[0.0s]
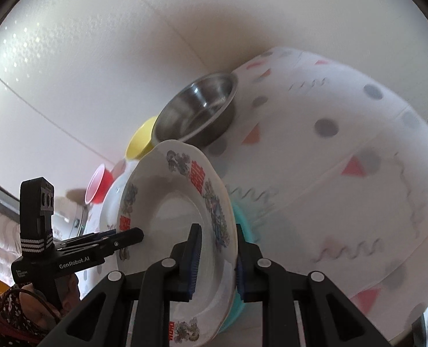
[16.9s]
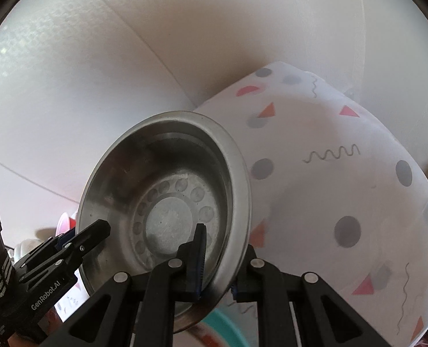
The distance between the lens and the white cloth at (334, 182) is 180 millimeters.
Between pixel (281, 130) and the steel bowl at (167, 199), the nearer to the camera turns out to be the steel bowl at (167, 199).
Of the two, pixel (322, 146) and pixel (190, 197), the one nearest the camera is pixel (190, 197).
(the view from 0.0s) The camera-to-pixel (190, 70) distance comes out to 406 millimeters.
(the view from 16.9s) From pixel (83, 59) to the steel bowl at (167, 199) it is 259 millimeters.
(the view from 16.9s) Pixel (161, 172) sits 167 millimeters from the camera.
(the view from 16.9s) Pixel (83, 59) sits 179 millimeters from the camera.
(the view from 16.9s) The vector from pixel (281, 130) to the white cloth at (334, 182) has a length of 106 millimeters.
